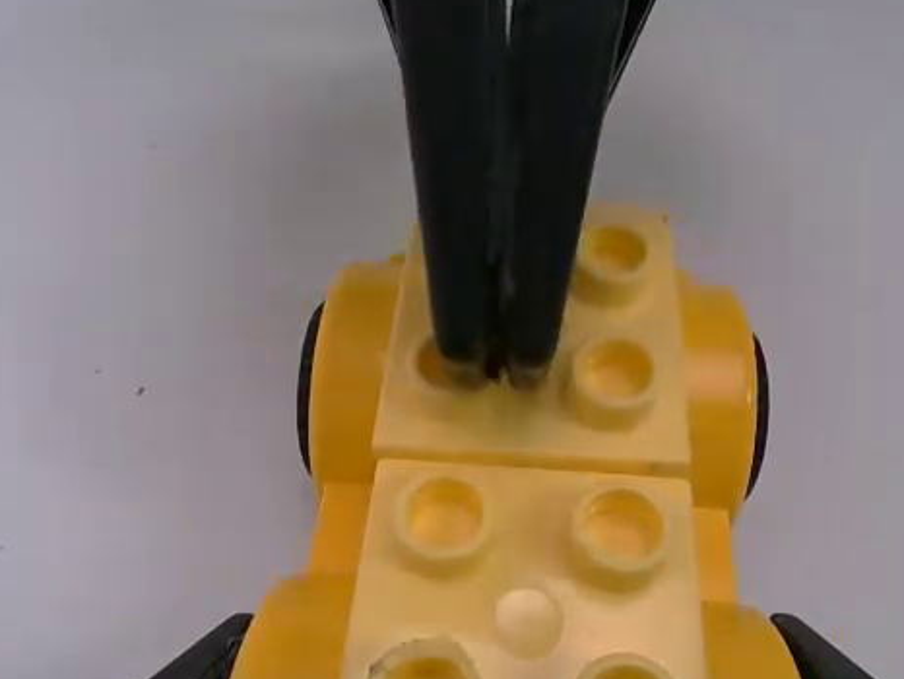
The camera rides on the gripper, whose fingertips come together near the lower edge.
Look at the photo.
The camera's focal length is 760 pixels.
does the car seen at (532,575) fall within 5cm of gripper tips Yes.
